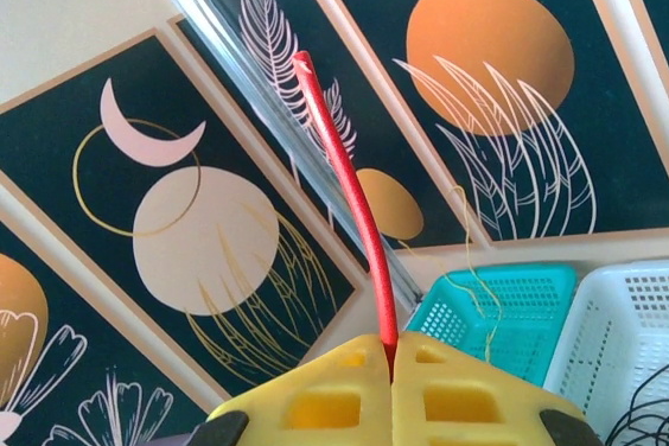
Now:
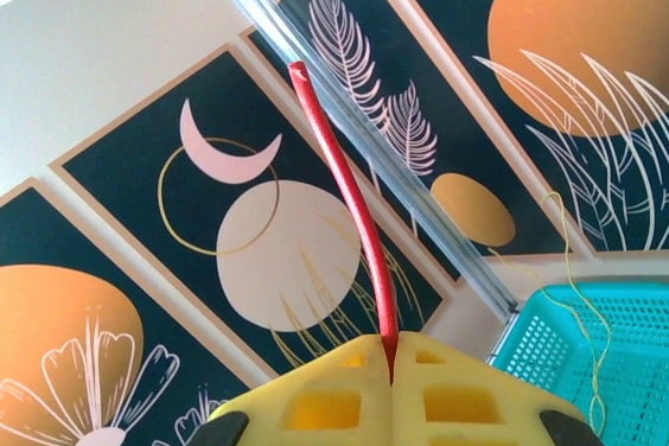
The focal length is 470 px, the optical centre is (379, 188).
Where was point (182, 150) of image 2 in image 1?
[101, 128]
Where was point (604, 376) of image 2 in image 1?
[495, 349]
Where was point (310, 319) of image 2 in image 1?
[226, 304]
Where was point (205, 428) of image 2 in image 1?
on the gripper
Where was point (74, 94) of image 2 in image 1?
out of view
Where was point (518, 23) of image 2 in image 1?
[433, 32]
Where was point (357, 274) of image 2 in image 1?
[274, 262]
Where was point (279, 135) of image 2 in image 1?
[203, 123]
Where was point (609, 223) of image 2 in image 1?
[503, 214]
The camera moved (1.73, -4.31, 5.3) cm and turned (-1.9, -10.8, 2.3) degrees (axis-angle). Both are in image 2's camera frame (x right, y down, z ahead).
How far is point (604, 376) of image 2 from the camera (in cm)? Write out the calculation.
Same point in image 1: (495, 349)
Lens distortion: small
With the camera's turn undone = (495, 349) rotated by (1.9, 10.8, -2.3) degrees = (600, 335)
Shift in y = 335 - 376 = -41 px
Pixels from centre = 335 - 188 = 147 px
Depth = (focal length * move down - pixels from centre * move ahead) / shift = (470 * (-4.31) - 147 * 5.3) / (-41) = (-2025.7 - 779.1) / (-41) = -2804.8 / (-41) = 68.4 cm
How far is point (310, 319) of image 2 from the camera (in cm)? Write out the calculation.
Same point in image 1: (226, 304)
Lens distortion: small
With the camera's turn undone = (226, 304) rotated by (1.9, 10.8, -2.3) degrees = (324, 287)
Shift in y = 287 - 319 = -32 px
Pixels from centre = 287 - 188 = 99 px
Depth = (focal length * move down - pixels from centre * move ahead) / shift = (470 * (-4.31) - 99 * 5.3) / (-32) = (-2025.7 - 524.7) / (-32) = -2550.4 / (-32) = 79.7 cm
